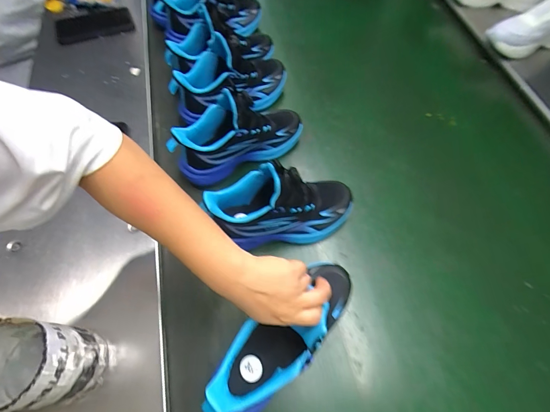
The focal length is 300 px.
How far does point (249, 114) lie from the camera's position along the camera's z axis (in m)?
0.491

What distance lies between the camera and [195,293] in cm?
45.9

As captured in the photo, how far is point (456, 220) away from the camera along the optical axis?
522 mm

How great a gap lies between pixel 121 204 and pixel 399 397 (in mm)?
412

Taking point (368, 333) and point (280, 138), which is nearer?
point (368, 333)

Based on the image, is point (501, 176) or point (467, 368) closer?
point (467, 368)

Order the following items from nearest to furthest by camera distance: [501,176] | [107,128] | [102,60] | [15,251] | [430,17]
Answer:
[107,128] → [15,251] → [501,176] → [102,60] → [430,17]

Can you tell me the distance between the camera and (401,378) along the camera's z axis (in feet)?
1.327

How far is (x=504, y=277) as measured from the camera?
48.1 cm

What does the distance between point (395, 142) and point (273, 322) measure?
1.428 feet

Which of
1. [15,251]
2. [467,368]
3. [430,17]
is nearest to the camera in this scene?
[467,368]

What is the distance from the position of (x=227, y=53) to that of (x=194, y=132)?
5.83 inches

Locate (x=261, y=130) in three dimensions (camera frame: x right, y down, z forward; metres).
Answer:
(-0.023, -0.127, 0.506)

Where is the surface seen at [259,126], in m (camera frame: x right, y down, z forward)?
(-0.026, -0.132, 0.502)

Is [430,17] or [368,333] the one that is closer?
[368,333]

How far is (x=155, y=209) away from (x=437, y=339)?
42.1 centimetres

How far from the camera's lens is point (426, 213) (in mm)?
528

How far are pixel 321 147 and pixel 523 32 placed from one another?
22.68 inches

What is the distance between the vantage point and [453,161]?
587 mm

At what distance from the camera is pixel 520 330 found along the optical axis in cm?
44.2

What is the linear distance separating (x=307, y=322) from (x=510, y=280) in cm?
37.2

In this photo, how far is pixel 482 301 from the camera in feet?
1.513

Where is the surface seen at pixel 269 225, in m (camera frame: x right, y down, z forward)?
(-0.008, 0.027, 0.434)
